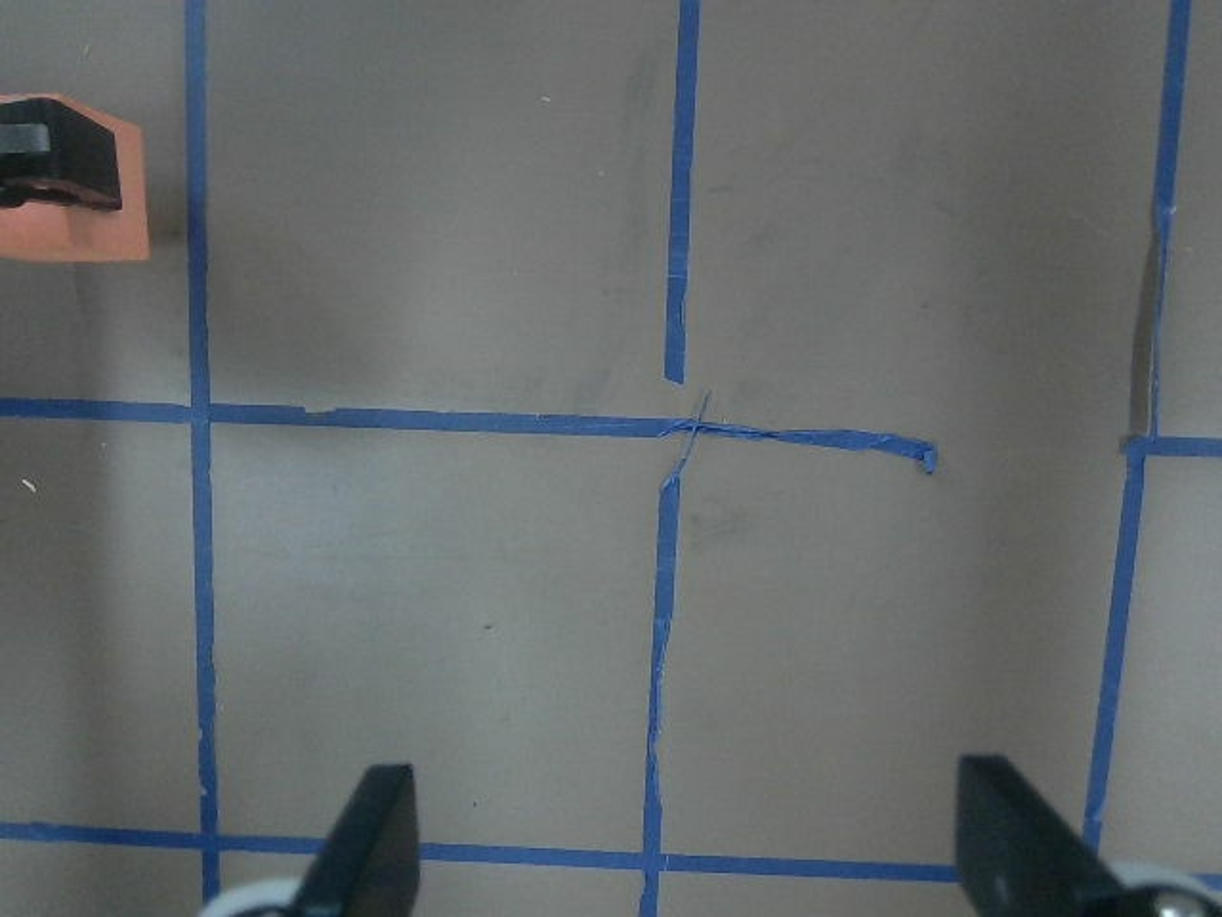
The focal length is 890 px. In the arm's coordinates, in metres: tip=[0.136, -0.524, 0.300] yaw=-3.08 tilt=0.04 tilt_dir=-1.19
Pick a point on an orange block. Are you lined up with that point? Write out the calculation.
Orange block: pixel (41, 230)
Going straight down, the gripper lands at: (651, 537)
Error right in the image ≈ -0.263 m
Error up in the image ≈ 0.150 m
Image right, in the arm's axes = (cos(yaw), sin(yaw)) = (cos(-3.08), sin(-3.08)) = (-0.998, -0.062)
Image up, in the arm's axes = (-sin(yaw), cos(yaw)) = (0.062, -0.998)
Move = error right × image right + error up × image up = -0.263 × (-0.998, -0.062) + 0.150 × (0.062, -0.998) = (0.272, -0.133) m
Goal = tip + move = (0.136, -0.524) + (0.272, -0.133) = (0.408, -0.657) m
Distance to move = √(0.272² + (-0.133)²) = 0.303 m
Lined up (within 0.02 m)? 0.303 ≥ 0.02, so no
